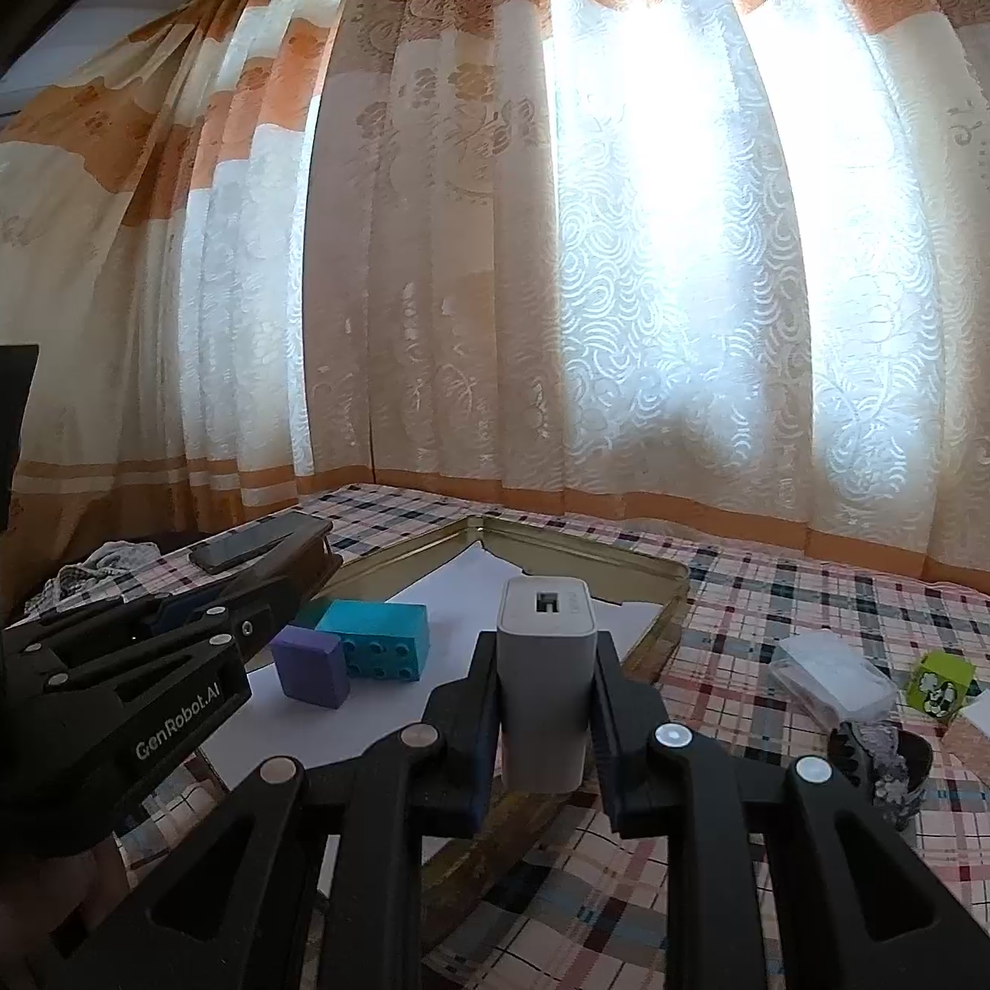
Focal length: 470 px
Question: Is the dark small bowl near x=882, y=770 farther from the right or left edge of the photo?
Answer: left

Question: After mirroring the image horizontally, which of the two has the larger x coordinate, the white charger plug or the purple block near x=312, y=667?
Answer: the purple block

Question: Moving the teal brick near x=377, y=637 only sideways to close the gap with the white charger plug, does it go right or left?
Answer: right

Question: Suppose the image were accidentally flipped left-to-right. On which side of centre would the dark small bowl near x=882, y=770 then be, left or right?
Answer: left

